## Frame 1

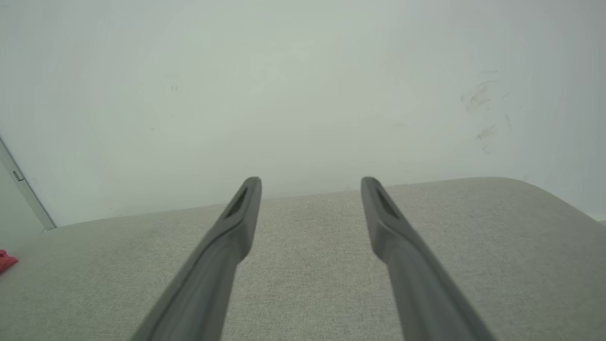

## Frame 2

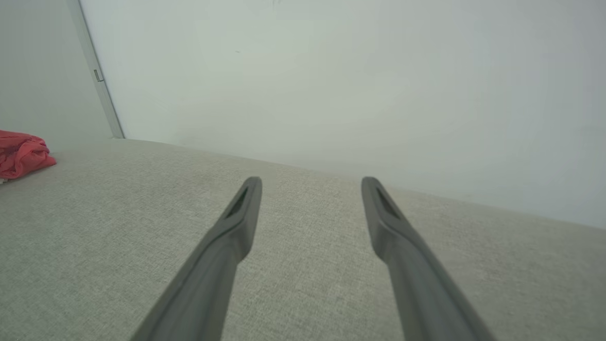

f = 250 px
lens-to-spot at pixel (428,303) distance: 6 centimetres
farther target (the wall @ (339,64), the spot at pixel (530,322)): The wall @ (339,64)
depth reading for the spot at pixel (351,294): 18 centimetres
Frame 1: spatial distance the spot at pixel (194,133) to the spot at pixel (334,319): 60 centimetres
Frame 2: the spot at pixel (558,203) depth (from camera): 41 centimetres
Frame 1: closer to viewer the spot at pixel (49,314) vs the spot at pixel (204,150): The spot at pixel (49,314)
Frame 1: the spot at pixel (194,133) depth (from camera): 68 centimetres
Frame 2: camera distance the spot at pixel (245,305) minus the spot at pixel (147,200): -12 centimetres
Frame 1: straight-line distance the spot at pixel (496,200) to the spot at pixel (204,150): 67 centimetres
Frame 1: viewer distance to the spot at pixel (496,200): 38 centimetres
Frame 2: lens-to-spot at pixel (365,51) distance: 45 centimetres
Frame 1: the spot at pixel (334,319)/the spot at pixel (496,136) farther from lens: The spot at pixel (496,136)
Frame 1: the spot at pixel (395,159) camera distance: 66 centimetres
